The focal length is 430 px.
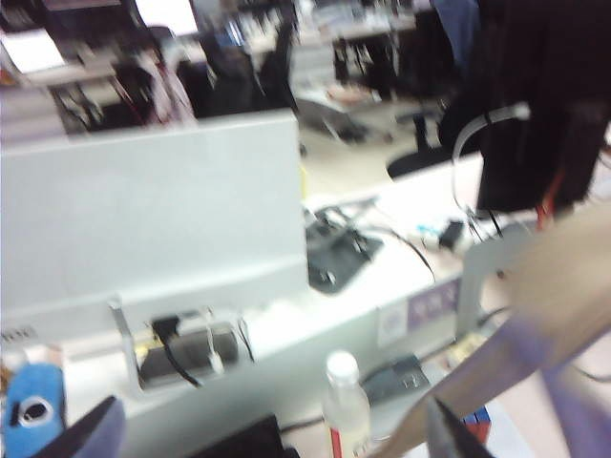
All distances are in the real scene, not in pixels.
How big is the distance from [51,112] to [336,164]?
2273mm

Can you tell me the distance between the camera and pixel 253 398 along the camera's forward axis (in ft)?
2.131

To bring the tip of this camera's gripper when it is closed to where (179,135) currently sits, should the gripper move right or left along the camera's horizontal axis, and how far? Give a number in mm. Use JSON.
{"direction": "left", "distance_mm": 173}

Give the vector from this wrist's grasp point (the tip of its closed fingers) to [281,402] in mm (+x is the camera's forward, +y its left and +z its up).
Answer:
(590, 42, -233)

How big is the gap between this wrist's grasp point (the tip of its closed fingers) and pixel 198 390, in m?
0.545

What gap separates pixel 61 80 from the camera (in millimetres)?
3371

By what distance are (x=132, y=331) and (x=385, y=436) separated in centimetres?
44.0

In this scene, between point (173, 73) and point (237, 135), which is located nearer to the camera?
point (237, 135)

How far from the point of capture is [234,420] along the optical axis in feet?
2.127

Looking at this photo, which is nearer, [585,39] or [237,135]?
[237,135]

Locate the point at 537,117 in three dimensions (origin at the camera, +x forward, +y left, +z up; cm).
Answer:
(92.0, -47.1, 23.7)

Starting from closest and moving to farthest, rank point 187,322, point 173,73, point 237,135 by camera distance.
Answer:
point 237,135 → point 187,322 → point 173,73

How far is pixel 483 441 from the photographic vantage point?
65.4 centimetres

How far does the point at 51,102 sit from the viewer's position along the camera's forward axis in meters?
3.373

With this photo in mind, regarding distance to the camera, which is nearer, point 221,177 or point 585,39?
point 221,177

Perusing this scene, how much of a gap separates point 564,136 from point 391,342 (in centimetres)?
57.8

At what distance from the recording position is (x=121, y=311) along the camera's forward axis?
689mm

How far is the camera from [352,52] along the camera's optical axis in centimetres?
477.3

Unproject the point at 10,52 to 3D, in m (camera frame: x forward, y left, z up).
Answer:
(3.368, 2.368, 1.391)

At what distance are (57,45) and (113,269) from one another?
364.5 cm

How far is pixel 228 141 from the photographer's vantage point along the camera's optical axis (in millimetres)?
609

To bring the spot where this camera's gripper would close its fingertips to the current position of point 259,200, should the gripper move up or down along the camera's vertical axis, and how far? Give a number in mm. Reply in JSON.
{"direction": "up", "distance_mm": 83}

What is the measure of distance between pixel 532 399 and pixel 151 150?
71.6cm

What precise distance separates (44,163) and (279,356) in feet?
1.349

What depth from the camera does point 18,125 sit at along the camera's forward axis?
3.348m

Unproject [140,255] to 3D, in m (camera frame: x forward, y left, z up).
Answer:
(0.663, 0.264, -0.038)

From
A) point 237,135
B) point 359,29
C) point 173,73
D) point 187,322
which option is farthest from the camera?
point 359,29
